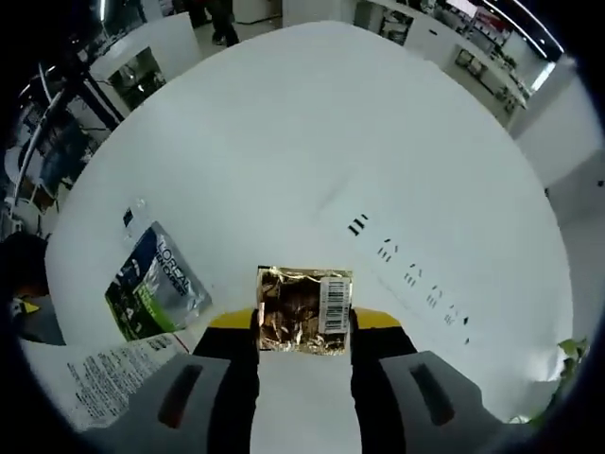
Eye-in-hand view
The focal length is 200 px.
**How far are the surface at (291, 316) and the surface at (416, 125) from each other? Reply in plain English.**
approx 34.3 cm

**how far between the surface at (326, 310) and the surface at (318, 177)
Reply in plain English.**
Just about 16.5 cm.

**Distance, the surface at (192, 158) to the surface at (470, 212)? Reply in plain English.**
41.8 cm

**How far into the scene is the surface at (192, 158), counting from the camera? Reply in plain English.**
It's roughly 23.3 cm from the lens.

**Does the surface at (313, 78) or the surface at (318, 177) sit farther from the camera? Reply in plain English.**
The surface at (313, 78), it's more distant.

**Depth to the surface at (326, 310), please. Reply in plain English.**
I'd say 10.3 cm.

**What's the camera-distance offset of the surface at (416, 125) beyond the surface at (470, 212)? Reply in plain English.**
Approximately 4.2 cm.

